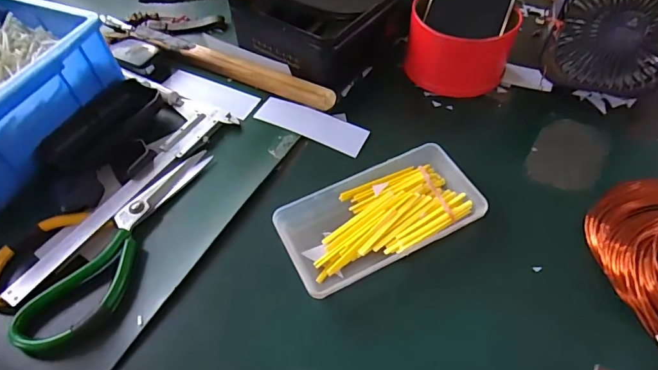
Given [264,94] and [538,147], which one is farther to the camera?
[264,94]

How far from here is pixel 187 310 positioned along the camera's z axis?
308mm

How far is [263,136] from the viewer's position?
1.312 ft

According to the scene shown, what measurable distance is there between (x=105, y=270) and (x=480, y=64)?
37.7cm

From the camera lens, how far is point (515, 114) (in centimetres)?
40.8

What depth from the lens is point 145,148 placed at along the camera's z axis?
381 mm

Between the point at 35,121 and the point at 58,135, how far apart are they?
24mm

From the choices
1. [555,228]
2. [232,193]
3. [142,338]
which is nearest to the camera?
[142,338]

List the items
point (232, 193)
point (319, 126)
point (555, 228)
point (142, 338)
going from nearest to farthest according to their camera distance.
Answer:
point (142, 338)
point (555, 228)
point (232, 193)
point (319, 126)

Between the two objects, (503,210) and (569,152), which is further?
(569,152)

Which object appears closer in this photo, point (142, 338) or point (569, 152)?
point (142, 338)

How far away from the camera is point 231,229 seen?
0.34 meters

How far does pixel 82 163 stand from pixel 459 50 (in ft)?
1.19

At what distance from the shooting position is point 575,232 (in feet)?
1.07

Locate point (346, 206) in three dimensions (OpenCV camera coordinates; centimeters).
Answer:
(1.5, 1.8, 34.8)

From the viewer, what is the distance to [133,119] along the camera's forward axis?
0.41 metres

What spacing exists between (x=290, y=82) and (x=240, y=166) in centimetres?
10.3

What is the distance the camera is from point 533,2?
521 millimetres

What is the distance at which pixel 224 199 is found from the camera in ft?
1.18

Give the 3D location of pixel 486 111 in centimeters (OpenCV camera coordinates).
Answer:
(15.5, -7.2, 41.3)

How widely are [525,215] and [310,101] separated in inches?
8.48

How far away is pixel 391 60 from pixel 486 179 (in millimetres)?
186

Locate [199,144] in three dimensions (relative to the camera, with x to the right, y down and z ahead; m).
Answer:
(-0.121, -0.037, 0.393)
